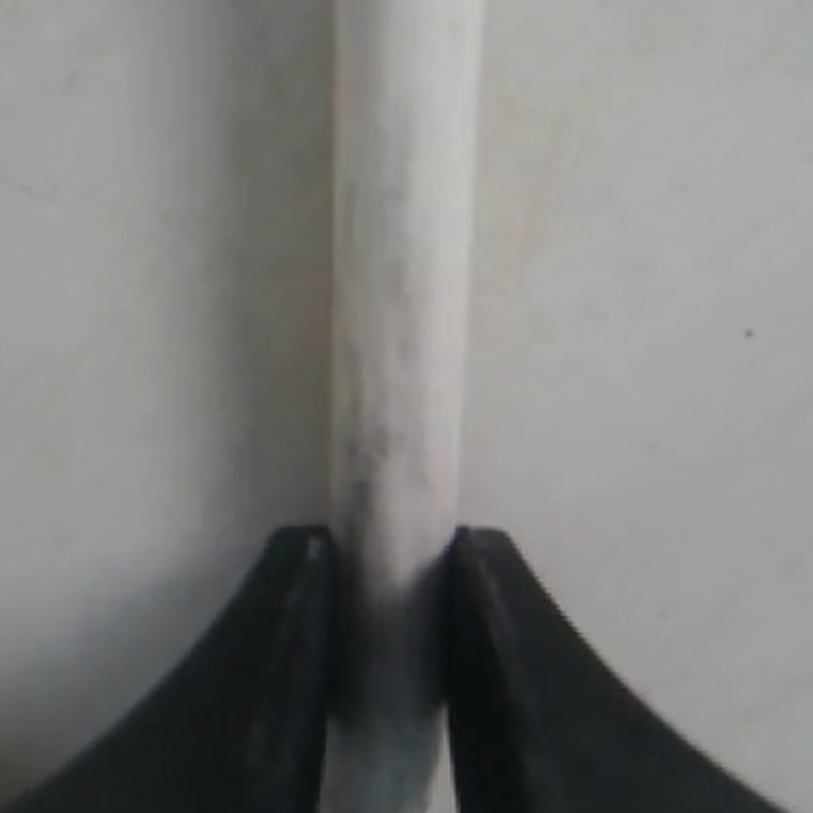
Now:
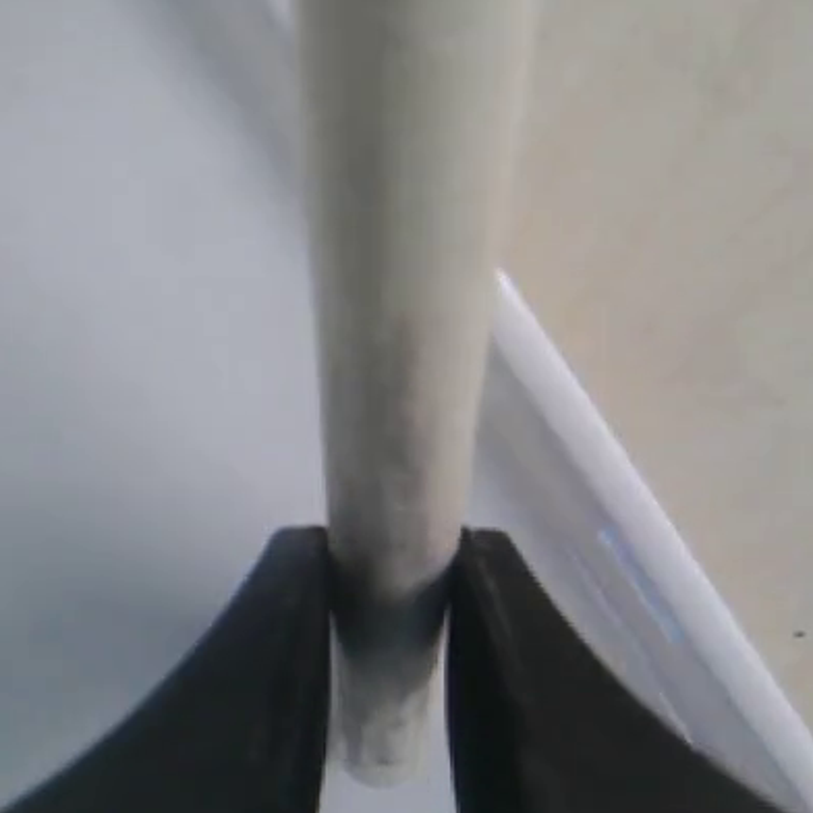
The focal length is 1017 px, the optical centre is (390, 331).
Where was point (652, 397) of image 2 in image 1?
out of view
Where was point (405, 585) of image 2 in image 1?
moved
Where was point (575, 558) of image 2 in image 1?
out of view
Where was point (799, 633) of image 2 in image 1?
out of view
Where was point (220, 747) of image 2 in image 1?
on the gripper
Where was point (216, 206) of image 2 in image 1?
out of view
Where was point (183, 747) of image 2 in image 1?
on the gripper
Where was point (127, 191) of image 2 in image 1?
out of view
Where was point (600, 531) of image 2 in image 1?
out of view
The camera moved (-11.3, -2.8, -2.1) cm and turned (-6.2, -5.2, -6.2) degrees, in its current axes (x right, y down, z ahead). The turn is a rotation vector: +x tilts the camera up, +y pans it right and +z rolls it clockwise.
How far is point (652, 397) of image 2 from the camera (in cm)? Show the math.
Match in image 1: out of view, so can't triangulate
Depth: about 14.6 cm
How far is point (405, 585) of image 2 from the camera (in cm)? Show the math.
Match in image 1: it moved, so can't triangulate
Depth: about 10.8 cm
